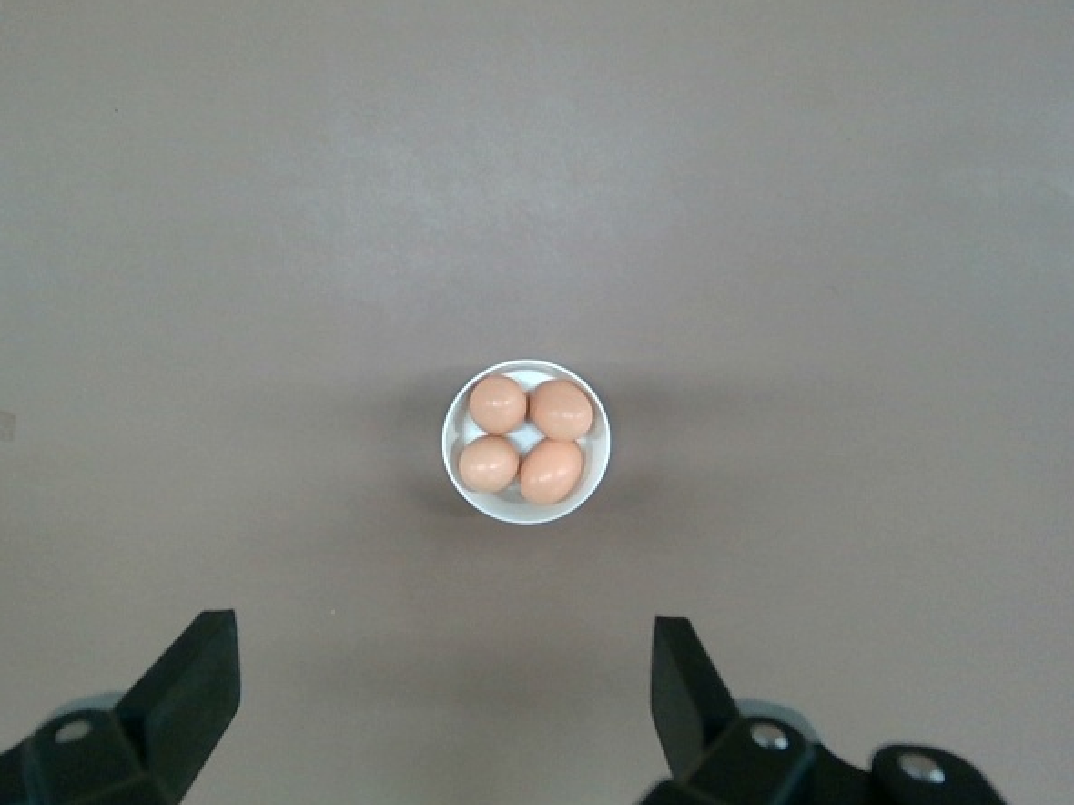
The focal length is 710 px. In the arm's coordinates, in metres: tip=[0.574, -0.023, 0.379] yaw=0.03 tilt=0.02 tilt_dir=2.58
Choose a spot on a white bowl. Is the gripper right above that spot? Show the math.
White bowl: pixel (506, 507)
Spot straight below the gripper: (486, 410)
Offset right in the image: about 0.014 m
Offset up in the image: about -0.075 m
Image right, in the arm's axes = (cos(yaw), sin(yaw)) = (cos(0.03), sin(0.03)) = (1.000, 0.030)
Image up, in the arm's axes = (-sin(yaw), cos(yaw)) = (-0.030, 1.000)
Move = offset right * image right + offset up * image up = 0.014 * (1.000, 0.030) + (-0.075) * (-0.030, 1.000) = (0.016, -0.075) m
New position = tip + move = (0.574, -0.023) + (0.016, -0.075) = (0.590, -0.098) m
Distance to move = sqrt(0.016^2 + (-0.075)^2) = 0.077 m
Lined up (within 0.02 m)? 0.077 >= 0.02, so no
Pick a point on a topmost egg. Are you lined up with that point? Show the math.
Topmost egg: pixel (496, 399)
Spot straight below the gripper: (486, 410)
Offset right in the image: about 0.007 m
Offset up in the image: about 0.007 m
Image right, in the arm's axes = (cos(yaw), sin(yaw)) = (cos(0.03), sin(0.03)) = (1.000, 0.030)
Image up, in the arm's axes = (-sin(yaw), cos(yaw)) = (-0.030, 1.000)
Move = offset right * image right + offset up * image up = 0.007 * (1.000, 0.030) + 0.007 * (-0.030, 1.000) = (0.007, 0.007) m
New position = tip + move = (0.574, -0.023) + (0.007, 0.007) = (0.581, -0.016) m
Distance to move = sqrt(0.007^2 + 0.007^2) = 0.010 m
Lined up (within 0.02 m)? 0.010 < 0.02, so yes
